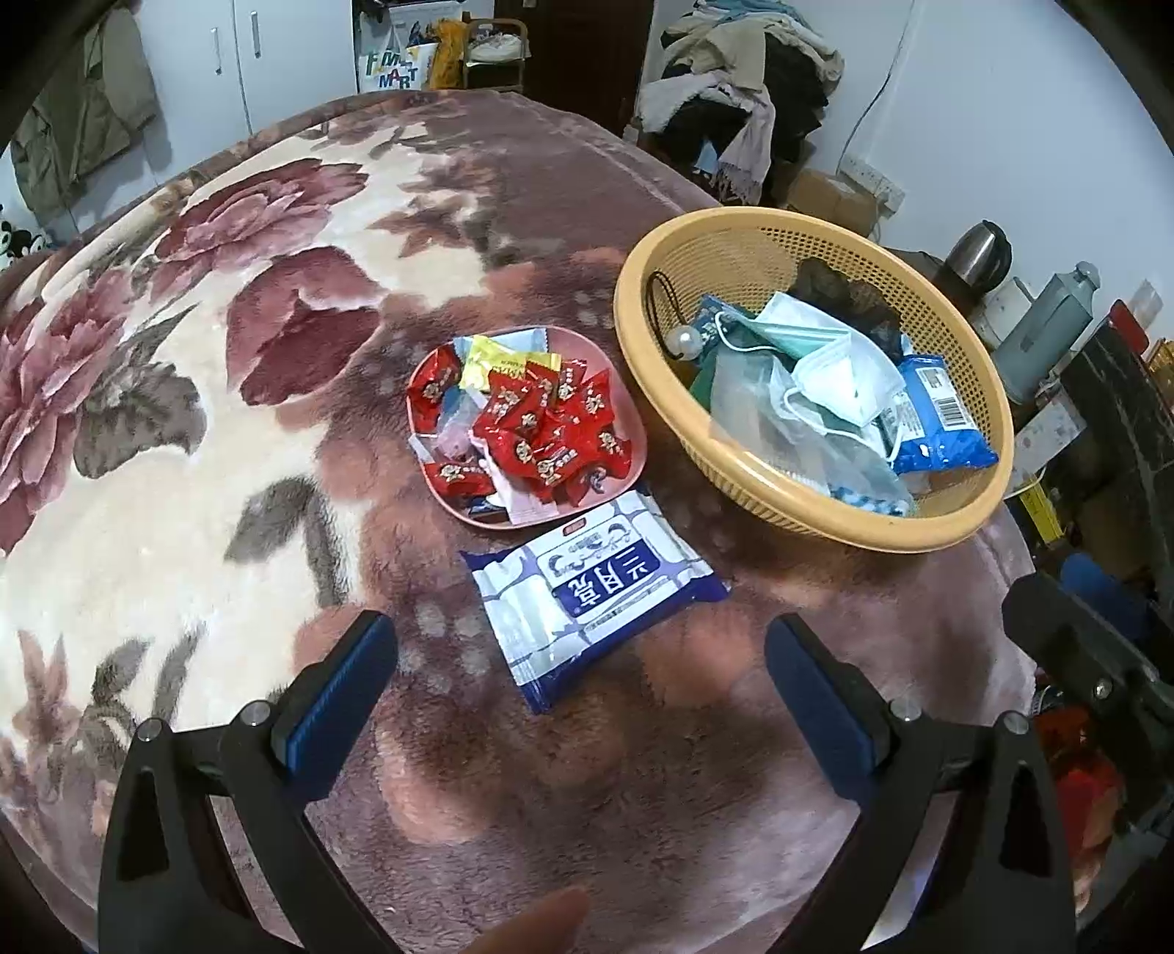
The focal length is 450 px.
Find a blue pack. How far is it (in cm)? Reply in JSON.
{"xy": [577, 591], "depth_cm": 22.7}
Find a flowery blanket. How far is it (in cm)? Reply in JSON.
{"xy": [210, 478], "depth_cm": 24.0}
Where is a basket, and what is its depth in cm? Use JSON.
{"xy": [739, 256], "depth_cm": 30.0}
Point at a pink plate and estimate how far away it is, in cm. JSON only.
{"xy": [564, 343], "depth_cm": 30.3}
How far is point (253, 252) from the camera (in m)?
0.389
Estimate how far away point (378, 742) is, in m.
0.180
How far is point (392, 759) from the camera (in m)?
0.177
